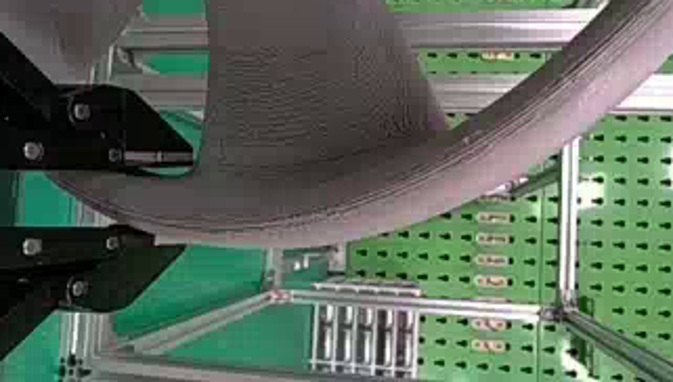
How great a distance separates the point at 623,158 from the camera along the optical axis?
0.999 m

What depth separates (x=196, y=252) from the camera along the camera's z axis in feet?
1.578

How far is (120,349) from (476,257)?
88.0 cm

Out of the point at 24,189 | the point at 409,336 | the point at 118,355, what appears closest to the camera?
the point at 24,189

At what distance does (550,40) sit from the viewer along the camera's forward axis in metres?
0.278

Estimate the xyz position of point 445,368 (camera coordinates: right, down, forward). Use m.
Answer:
(0.261, 0.424, 1.054)

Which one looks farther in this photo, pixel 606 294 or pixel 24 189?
pixel 606 294

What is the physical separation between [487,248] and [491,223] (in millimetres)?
61

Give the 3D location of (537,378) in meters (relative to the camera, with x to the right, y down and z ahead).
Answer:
(0.469, 0.438, 1.007)

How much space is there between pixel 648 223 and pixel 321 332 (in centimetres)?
77.9

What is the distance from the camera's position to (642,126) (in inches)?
39.09

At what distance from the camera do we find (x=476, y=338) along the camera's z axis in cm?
104.3

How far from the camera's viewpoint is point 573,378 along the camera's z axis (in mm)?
990

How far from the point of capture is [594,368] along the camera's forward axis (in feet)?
3.212

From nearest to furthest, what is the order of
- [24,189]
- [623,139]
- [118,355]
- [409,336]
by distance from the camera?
1. [24,189]
2. [118,355]
3. [409,336]
4. [623,139]

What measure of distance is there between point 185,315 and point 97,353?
13.3 cm

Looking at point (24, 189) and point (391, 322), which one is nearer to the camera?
point (24, 189)

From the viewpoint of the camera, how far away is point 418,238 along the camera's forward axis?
1.085 metres

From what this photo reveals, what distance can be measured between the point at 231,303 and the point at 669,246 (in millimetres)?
975

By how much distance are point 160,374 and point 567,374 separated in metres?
0.997

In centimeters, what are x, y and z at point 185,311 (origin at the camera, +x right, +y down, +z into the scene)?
(-14.8, 11.9, 45.4)

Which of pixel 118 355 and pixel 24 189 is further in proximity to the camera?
pixel 118 355

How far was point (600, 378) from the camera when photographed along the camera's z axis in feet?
3.207
